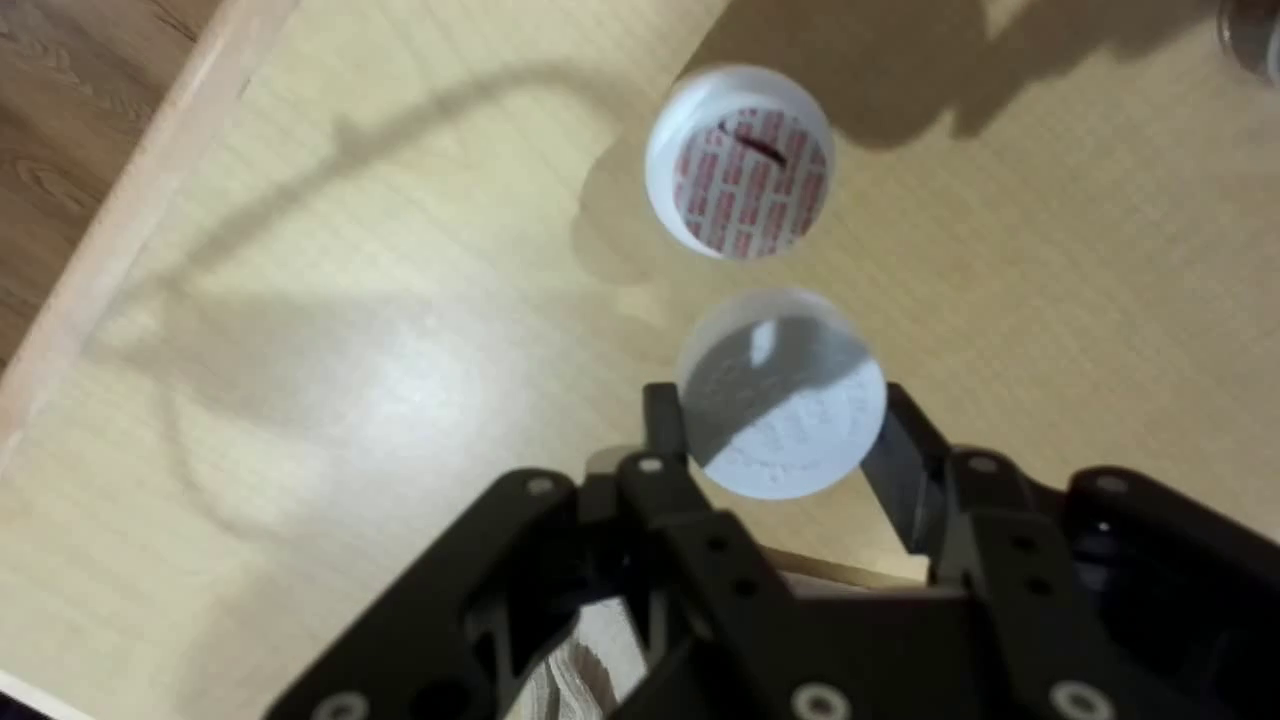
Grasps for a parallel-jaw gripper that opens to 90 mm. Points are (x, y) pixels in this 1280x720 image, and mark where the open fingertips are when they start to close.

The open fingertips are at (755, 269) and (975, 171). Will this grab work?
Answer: No

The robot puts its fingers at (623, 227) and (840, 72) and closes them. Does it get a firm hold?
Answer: Yes

